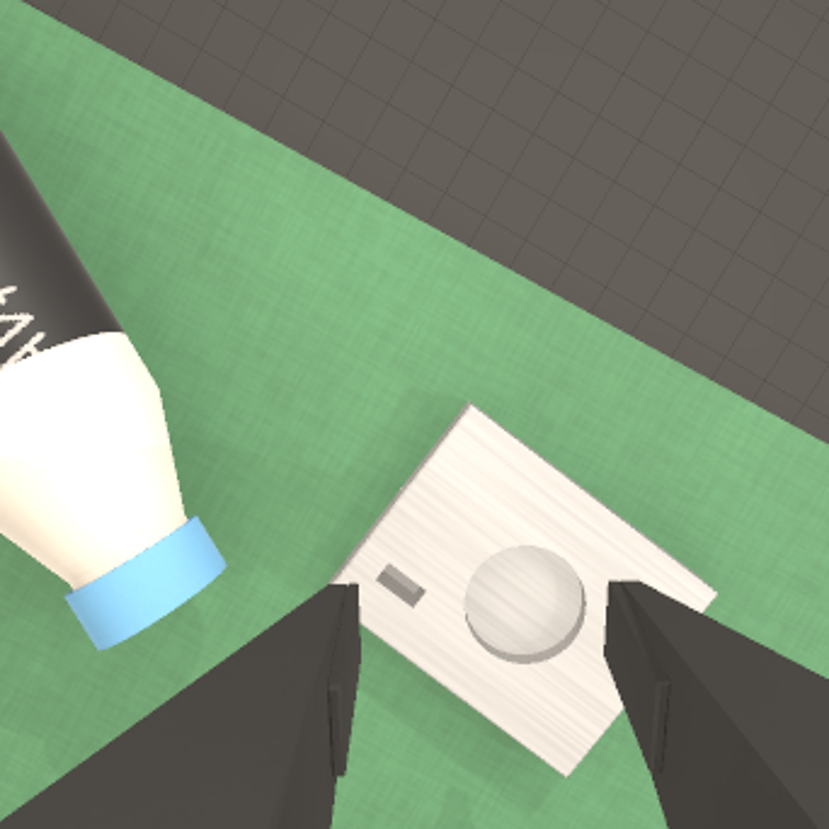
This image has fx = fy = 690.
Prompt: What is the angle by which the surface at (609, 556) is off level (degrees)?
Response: 0 degrees.

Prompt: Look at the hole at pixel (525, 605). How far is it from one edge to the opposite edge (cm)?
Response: 3 centimetres.

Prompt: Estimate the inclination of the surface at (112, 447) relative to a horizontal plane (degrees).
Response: 53 degrees.

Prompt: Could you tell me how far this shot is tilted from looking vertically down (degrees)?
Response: 7 degrees.

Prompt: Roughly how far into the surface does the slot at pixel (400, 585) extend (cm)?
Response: 1 centimetre.

